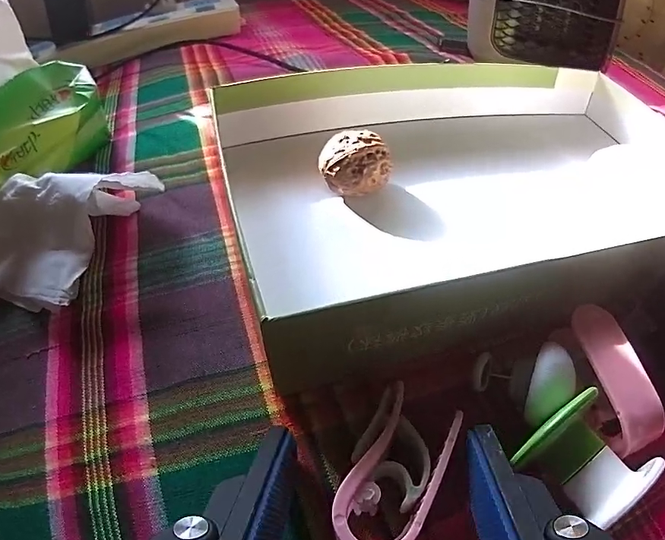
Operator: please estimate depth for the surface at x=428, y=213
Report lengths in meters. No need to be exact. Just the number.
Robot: 0.19
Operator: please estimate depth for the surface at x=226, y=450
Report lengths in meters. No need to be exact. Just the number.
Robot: 0.12
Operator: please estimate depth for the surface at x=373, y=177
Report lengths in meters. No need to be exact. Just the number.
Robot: 0.19
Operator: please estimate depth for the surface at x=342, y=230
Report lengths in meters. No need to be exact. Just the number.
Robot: 0.18
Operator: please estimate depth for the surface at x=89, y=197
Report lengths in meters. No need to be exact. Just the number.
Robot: 0.15
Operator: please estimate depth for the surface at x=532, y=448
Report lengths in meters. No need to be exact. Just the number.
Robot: 0.10
